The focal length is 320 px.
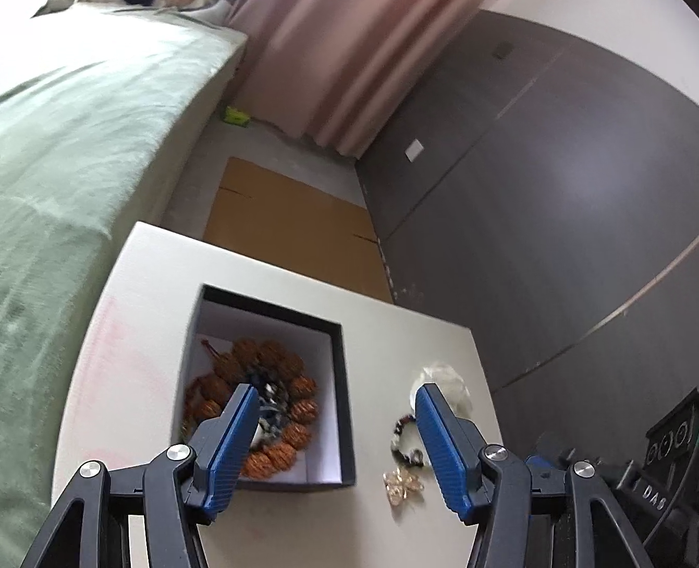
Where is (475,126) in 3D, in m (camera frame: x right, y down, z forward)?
(0.456, -0.571, 0.996)

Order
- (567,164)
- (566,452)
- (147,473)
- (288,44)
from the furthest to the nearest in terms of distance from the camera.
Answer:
(288,44), (567,164), (566,452), (147,473)

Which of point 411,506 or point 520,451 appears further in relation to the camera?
point 520,451

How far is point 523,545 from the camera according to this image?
40 millimetres

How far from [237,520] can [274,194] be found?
1.143 metres

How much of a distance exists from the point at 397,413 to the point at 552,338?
537 mm

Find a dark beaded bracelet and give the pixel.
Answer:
(404, 442)

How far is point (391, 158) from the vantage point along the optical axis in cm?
141.9

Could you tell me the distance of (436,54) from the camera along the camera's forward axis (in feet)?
4.108

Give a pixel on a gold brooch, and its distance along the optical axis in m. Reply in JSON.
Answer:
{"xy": [401, 486], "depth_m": 0.236}

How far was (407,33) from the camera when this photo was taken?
3.645 ft

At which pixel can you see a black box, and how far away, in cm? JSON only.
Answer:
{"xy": [345, 413], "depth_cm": 19.4}

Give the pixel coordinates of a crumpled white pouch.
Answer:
[443,382]

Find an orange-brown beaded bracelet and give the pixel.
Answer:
[281, 361]

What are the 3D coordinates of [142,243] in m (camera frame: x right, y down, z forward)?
(-0.180, -0.039, 0.237)

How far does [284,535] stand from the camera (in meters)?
0.163

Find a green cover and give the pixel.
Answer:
(21, 178)

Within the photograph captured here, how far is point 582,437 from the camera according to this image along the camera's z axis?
1.578 feet

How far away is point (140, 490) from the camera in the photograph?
0.055 metres

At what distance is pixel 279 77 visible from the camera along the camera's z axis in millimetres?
1235

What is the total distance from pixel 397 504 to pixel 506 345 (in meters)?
0.611

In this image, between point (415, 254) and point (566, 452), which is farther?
point (415, 254)

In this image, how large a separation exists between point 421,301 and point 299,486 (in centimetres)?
92.2
